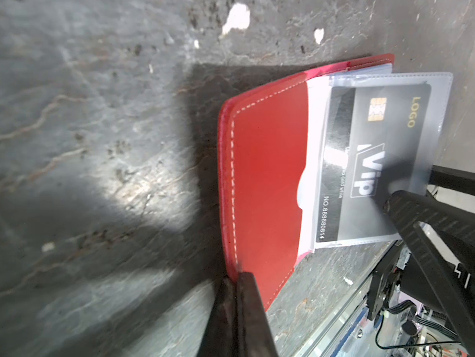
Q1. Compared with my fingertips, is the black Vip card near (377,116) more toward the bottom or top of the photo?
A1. The black Vip card near (377,116) is nearer the top of the photo than the fingertips.

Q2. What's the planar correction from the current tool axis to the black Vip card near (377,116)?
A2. About 7 centimetres right and 4 centimetres up.

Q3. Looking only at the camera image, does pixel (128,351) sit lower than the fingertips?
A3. Yes.

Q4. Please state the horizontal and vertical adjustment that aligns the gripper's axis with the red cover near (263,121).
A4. Needs 1 centimetre right and 5 centimetres up to point at the red cover.

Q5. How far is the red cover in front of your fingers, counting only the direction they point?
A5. About 2 centimetres along the axis.

